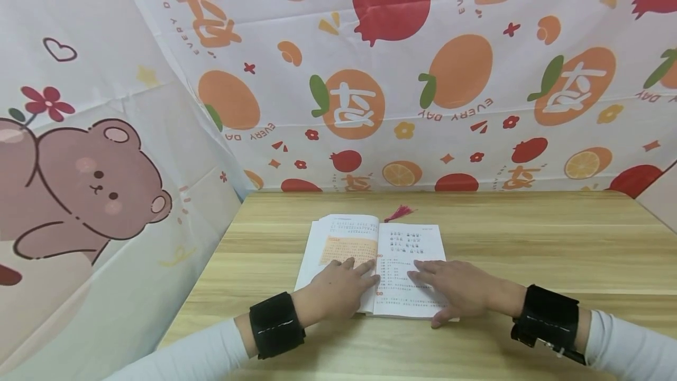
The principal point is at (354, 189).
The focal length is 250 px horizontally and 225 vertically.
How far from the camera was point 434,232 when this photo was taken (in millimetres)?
553

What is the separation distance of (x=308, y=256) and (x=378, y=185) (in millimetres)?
276

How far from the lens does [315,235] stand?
0.55 metres

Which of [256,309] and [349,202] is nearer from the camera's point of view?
[256,309]

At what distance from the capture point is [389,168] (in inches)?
24.15

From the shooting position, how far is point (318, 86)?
45.8 cm

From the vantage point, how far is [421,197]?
66.9 centimetres

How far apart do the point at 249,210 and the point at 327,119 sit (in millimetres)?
335

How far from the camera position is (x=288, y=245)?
54.7 centimetres

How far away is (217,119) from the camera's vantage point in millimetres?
515

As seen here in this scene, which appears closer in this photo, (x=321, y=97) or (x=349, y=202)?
(x=321, y=97)

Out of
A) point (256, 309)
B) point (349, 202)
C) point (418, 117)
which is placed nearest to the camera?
point (256, 309)

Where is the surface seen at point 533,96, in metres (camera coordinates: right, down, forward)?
(0.336, -0.193, 0.468)

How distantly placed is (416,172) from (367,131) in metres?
0.18

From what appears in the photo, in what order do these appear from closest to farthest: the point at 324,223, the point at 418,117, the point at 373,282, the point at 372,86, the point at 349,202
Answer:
the point at 373,282
the point at 372,86
the point at 418,117
the point at 324,223
the point at 349,202

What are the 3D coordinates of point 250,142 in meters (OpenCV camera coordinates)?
(-0.234, -0.118, 0.563)

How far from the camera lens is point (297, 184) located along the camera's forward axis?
676 mm

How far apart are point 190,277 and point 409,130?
0.56 m

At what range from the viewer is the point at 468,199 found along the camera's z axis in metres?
0.65

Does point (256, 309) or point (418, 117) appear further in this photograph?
point (418, 117)

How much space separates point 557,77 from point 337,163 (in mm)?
458

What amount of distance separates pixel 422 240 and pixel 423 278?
0.13 m

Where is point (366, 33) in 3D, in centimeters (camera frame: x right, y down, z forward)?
(2.0, -27.5, 39.5)
